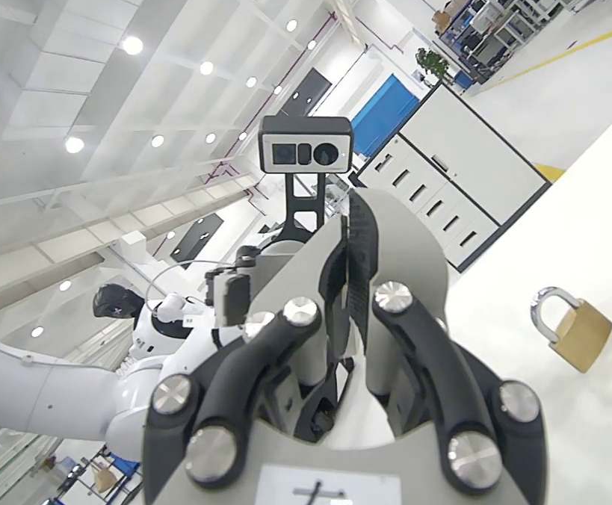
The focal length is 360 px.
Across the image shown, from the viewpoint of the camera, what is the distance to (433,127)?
181.1cm

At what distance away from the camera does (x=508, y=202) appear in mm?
1903

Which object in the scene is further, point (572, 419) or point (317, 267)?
point (572, 419)

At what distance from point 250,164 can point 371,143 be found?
192.25 inches

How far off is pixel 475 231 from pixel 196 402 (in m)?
2.17

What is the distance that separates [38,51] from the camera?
2.98 metres

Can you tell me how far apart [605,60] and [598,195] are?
3220mm

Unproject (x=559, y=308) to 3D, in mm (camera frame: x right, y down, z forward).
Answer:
(234, 51, 313)

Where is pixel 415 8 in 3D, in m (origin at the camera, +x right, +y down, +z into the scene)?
(1.564, -3.415, 4.518)

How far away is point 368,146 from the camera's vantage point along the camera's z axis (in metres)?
1.91

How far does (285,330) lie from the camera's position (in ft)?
0.27

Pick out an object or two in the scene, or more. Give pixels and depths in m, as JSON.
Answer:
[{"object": "brass lock", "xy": [575, 331], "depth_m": 0.251}]

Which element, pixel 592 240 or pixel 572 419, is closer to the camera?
pixel 572 419

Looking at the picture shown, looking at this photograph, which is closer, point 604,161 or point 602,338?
point 602,338

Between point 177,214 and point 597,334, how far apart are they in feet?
21.03

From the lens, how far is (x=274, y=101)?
20.593 ft

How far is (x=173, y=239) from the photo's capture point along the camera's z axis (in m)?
6.39

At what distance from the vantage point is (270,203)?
614.2 cm
